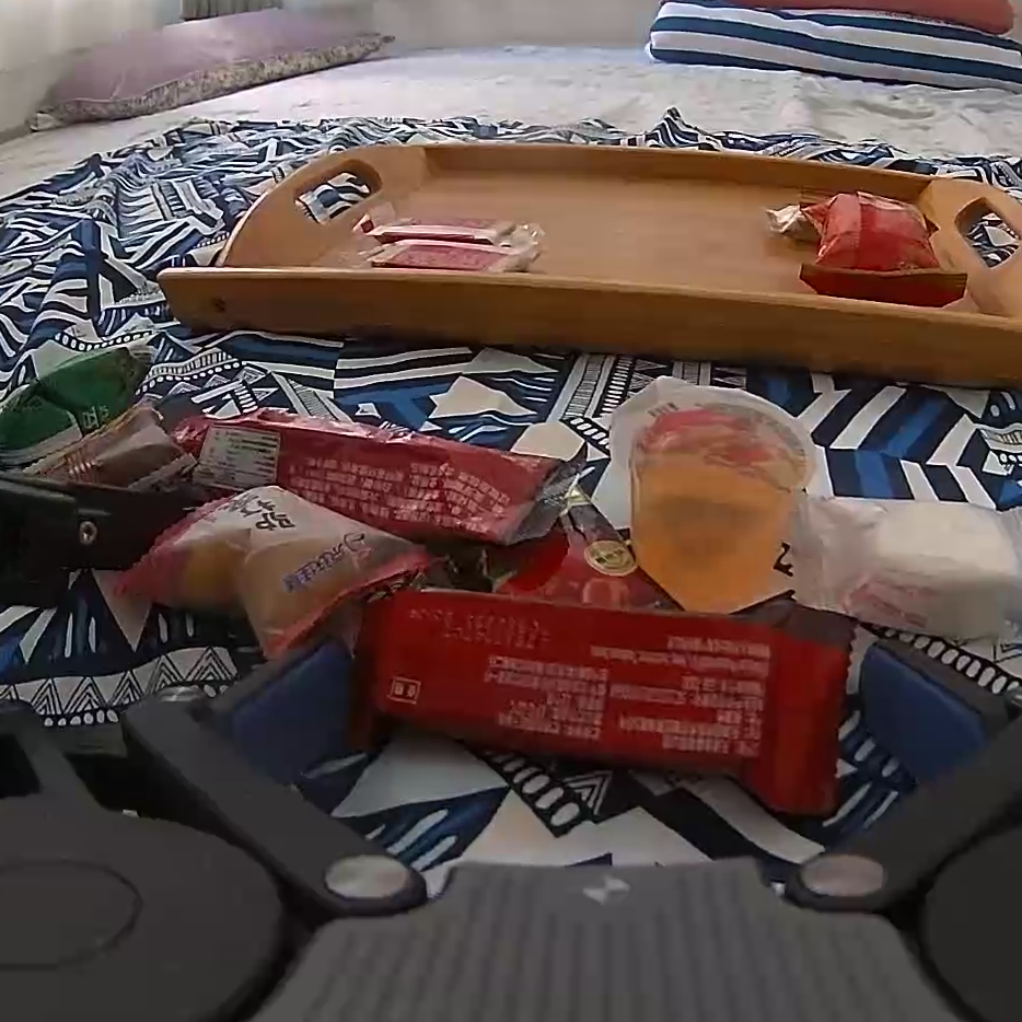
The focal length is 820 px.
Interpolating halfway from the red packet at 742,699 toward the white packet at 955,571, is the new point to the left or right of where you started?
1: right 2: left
1
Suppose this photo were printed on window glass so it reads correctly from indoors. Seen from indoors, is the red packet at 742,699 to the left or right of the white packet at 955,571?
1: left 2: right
1
